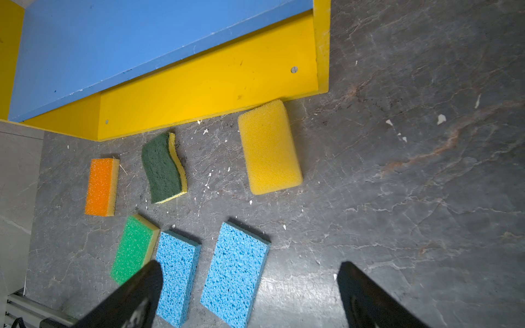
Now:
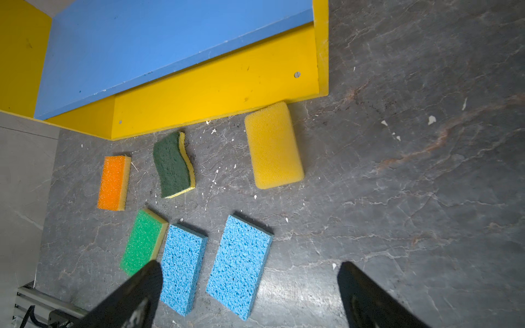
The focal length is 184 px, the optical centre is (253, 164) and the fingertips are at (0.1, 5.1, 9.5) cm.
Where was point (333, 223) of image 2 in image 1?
[334, 231]
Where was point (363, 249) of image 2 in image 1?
[366, 259]
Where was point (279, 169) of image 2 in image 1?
[275, 173]
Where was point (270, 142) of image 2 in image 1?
[265, 144]
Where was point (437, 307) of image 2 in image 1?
[446, 321]
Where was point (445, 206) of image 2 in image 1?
[455, 213]
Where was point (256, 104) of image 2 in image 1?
[250, 102]
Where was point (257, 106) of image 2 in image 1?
[252, 104]
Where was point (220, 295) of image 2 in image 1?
[215, 307]
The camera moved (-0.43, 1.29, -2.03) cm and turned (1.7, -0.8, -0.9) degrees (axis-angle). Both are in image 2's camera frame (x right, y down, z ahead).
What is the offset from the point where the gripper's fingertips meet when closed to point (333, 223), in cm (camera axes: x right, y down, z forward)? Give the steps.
In image 1: (334, 231)
Lens distortion: small
Without the rotation = (334, 231) rotated by (-1.7, 0.8, 0.9) degrees = (337, 239)
Parallax in y = 239 - 223 = 16 px
Pixels from centre = 239 - 164 = 75 px
Depth = (focal length × move down - pixels from centre × move ahead) / parallax = (184 × 1.29 - 75 × (-2.03)) / 16 = (237.36 - (-152.25)) / 16 = 389.61 / 16 = 24.4 cm
Right of the camera ≈ 10.7 cm
Down from the camera ≈ 7.4 cm
Offset = (right, down, depth) - fingertips = (10.7, 7.4, 24.4) - (0.1, 5.1, 9.5) = (10.6, 2.3, 14.9) cm
Between the fingers? no
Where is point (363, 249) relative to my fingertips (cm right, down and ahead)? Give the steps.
In image 1: (366, 259)
Lens distortion: small
Without the rotation = (366, 259) rotated by (-1.7, 0.8, 0.9) degrees = (370, 269)
Parallax in y = 269 - 249 = 20 px
Pixels from centre = 269 - 164 = 105 px
Depth = (focal length × move down - pixels from centre × move ahead) / parallax = (184 × 1.29 - 105 × (-2.03)) / 20 = (237.36 - (-213.15)) / 20 = 450.51 / 20 = 22.5 cm
Right of the camera ≈ 13.6 cm
Down from the camera ≈ 9.8 cm
Offset = (right, down, depth) - fingertips = (13.6, 9.8, 22.5) - (0.1, 5.1, 9.5) = (13.5, 4.7, 13.0) cm
Between the fingers? no
